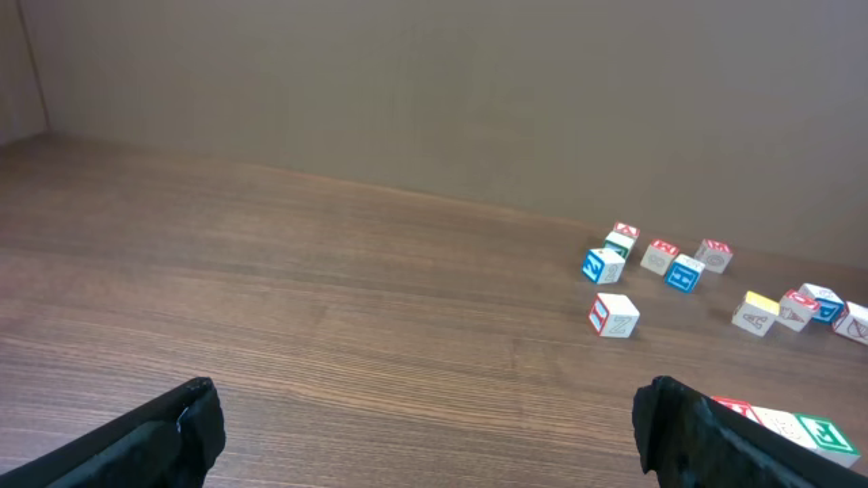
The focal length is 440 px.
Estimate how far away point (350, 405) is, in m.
0.300
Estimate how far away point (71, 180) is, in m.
0.500
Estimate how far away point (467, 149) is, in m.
0.596
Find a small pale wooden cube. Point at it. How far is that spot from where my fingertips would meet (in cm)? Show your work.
Where the fingertips would meet: at (431, 401), depth ≈ 9.5 cm
Small pale wooden cube: at (754, 316), depth ≈ 45.1 cm
Forward = object depth - fingertip depth = 45.1 - 9.5 = 35.6 cm
Right of the fingertips ≈ 33.1 cm
Down from the fingertips ≈ 4.0 cm
Straight-line distance = √(forward² + right² + down²) = √(35.6² + 33.1² + 4.0²) = 48.8 cm
